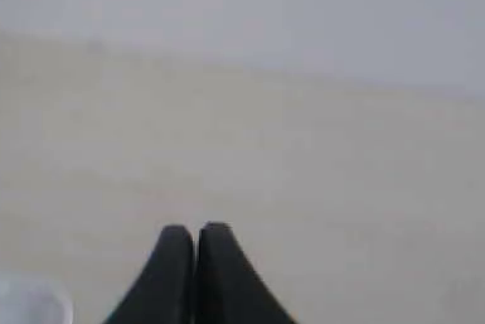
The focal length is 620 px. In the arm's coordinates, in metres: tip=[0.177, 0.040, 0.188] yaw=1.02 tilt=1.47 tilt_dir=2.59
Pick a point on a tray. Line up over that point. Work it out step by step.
Tray: at (58, 312)
Where the gripper would land: below the picture
Offset right in the picture ≈ -0.073 m
Offset up in the picture ≈ 0.183 m
Picture right, in the arm's axes = (cos(yaw), sin(yaw)) = (cos(1.02), sin(1.02)) = (0.523, 0.852)
Picture up, in the arm's axes = (-sin(yaw), cos(yaw)) = (-0.852, 0.523)
Move = offset right · picture right + offset up · picture up = -0.073 · (0.523, 0.852) + 0.183 · (-0.852, 0.523) = (-0.194, 0.034) m
Goal = tip + move = (0.177, 0.040) + (-0.194, 0.034) = (-0.017, 0.074) m
Length of the move = √((-0.194)² + 0.034²) = 0.197 m
Lined up already (within 0.02 m)? 0.197 ≥ 0.02, so no
